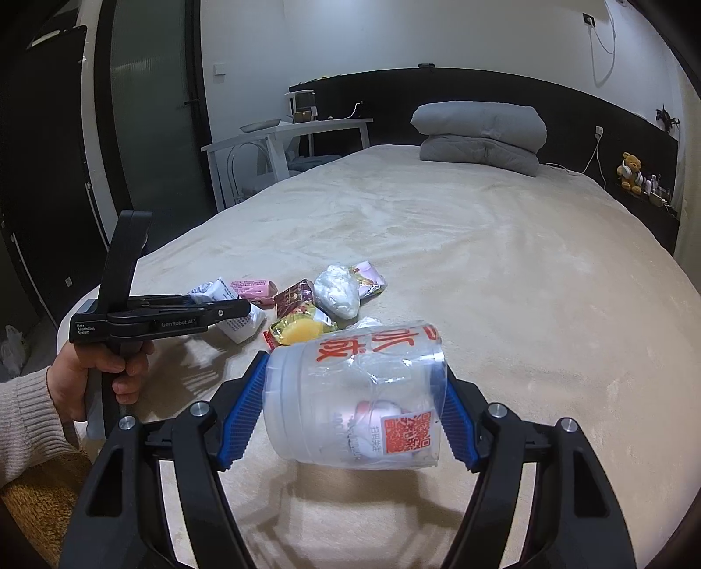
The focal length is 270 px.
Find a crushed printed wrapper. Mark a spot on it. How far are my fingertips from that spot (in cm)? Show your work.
Where the fingertips would meet: at (349, 364), depth ≈ 12.9 cm
Crushed printed wrapper: at (307, 321), depth ≈ 25.6 cm
Forward = object depth - fingertip depth = 25.6 - 12.9 = 12.7 cm
Right of the fingertips ≈ -3.9 cm
Down from the fingertips ≈ -0.7 cm
Distance = √(forward² + right² + down²) = √(12.7² + (-3.9)² + (-0.7)²) = 13.3 cm
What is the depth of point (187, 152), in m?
1.21
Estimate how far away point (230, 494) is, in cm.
14.4
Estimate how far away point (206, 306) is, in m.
0.21
